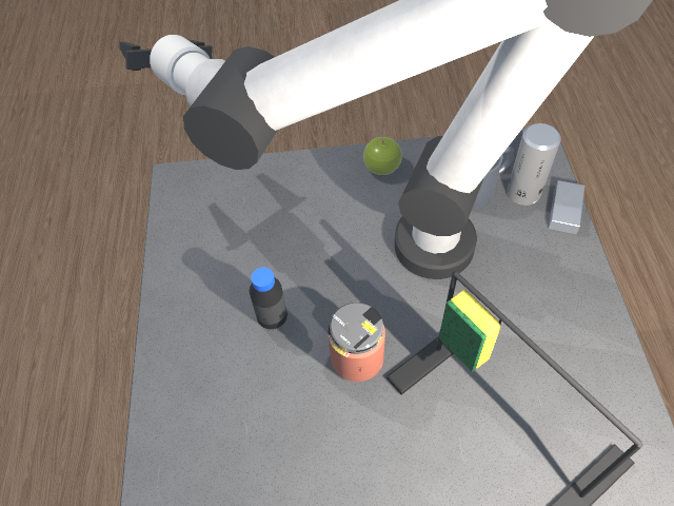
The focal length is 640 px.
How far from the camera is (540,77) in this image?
63.1cm

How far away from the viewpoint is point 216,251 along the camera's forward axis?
0.995m

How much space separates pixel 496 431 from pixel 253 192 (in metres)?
0.531

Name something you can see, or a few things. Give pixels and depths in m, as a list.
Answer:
- bottle [268,298]: 0.850 m
- sponge [469,330]: 0.703 m
- can [533,163]: 0.940 m
- block [567,207]: 0.991 m

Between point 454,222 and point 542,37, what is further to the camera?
point 454,222

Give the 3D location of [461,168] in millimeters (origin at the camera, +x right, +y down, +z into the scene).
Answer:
(150, -102, 772)

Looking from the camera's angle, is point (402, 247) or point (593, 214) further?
point (593, 214)

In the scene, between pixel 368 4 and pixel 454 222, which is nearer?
pixel 454 222

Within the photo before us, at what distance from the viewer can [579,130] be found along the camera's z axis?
81.43 inches

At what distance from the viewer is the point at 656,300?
5.628ft

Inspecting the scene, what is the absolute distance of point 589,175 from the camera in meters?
1.963

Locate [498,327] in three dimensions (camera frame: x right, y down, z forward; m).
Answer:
(0.174, 0.080, 0.694)

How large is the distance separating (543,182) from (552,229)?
2.87 inches

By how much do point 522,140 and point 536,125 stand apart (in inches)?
1.20

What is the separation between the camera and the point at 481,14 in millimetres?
564

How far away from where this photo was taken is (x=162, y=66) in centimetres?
78.4

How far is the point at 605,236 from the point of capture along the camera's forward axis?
1.836 m

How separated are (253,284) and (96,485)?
0.948 m
